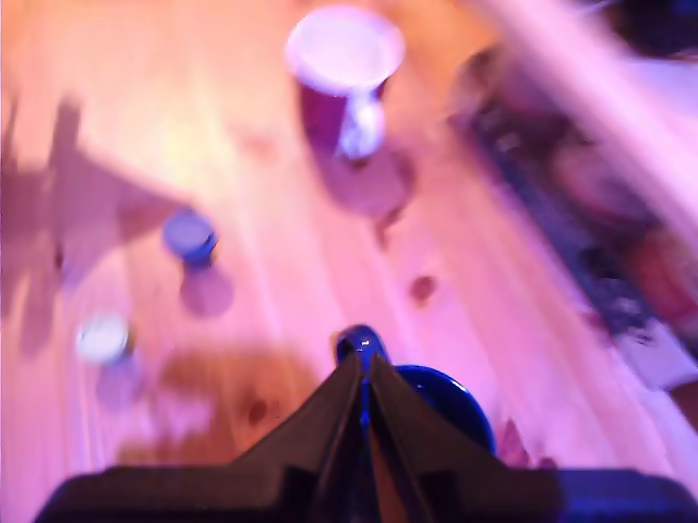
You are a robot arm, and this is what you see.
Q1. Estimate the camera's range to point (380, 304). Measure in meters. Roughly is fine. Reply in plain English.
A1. The depth of point (380, 304) is 0.39 m.

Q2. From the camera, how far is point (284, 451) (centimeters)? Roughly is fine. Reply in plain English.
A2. Point (284, 451) lies at roughly 8 cm from the camera.

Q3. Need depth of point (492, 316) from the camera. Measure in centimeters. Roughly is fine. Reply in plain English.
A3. The distance from the camera to point (492, 316) is 40 cm.

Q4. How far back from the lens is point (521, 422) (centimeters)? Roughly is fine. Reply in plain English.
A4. Measured from the camera, point (521, 422) is 37 cm away.

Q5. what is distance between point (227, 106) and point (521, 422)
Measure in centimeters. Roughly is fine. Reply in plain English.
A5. The distance from point (227, 106) to point (521, 422) is 37 cm.

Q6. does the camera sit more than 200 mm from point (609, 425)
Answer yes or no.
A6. Yes.

